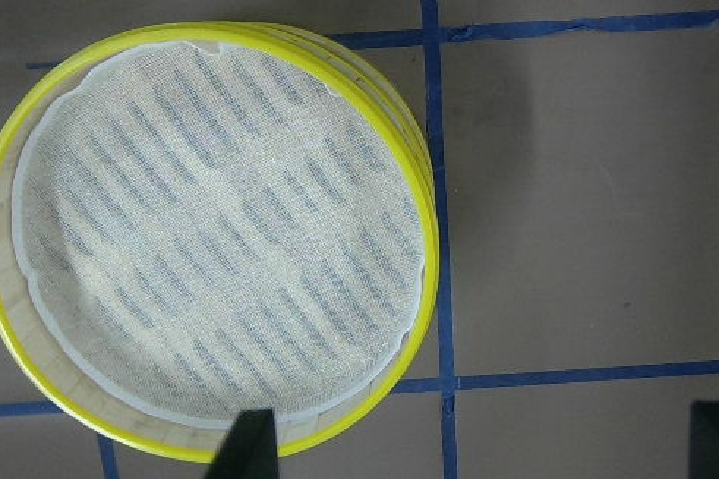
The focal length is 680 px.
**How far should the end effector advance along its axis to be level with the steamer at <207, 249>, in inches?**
8.1in

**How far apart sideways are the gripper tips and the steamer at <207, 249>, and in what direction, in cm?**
13.2cm to the left

